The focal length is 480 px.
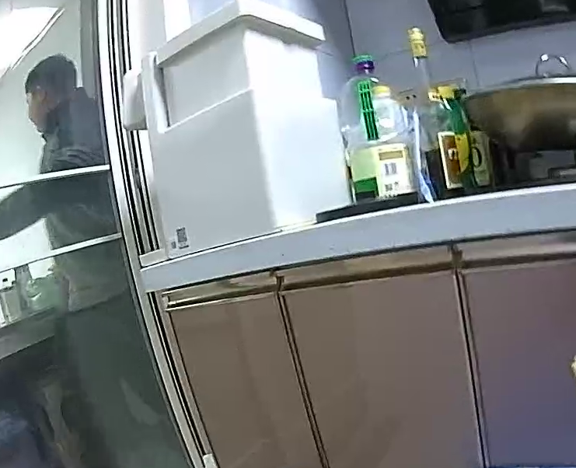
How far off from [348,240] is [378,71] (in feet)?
2.32

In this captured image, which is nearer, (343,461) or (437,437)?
(437,437)

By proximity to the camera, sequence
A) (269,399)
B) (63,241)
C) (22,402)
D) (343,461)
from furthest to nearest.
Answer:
(63,241) > (22,402) > (269,399) > (343,461)

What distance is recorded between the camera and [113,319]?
101.3 centimetres

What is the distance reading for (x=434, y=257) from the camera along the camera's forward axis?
53.0cm

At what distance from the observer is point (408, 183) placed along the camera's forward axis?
759 millimetres

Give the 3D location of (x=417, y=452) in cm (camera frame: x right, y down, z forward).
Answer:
(16.9, 29.2, 57.5)

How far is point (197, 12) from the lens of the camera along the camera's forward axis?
1.04 metres

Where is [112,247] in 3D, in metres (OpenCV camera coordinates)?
(-0.402, 0.012, 1.044)

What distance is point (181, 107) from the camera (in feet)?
2.50

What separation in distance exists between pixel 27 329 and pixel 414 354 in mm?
749

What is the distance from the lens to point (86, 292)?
0.97m

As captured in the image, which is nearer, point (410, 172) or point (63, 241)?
point (410, 172)

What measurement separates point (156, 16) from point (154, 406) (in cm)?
89.6

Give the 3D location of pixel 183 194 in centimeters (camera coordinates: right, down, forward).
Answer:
(-16.8, -6.7, 75.8)

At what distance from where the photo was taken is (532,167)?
2.499 ft

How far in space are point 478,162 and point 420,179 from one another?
0.860 ft

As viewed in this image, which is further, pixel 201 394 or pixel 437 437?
pixel 201 394

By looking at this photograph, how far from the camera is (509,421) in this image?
495 millimetres

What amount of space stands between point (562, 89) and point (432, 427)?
20.02 inches

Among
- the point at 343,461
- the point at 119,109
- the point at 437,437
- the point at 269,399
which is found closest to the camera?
the point at 437,437

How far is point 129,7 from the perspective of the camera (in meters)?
1.05

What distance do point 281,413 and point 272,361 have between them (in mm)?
86
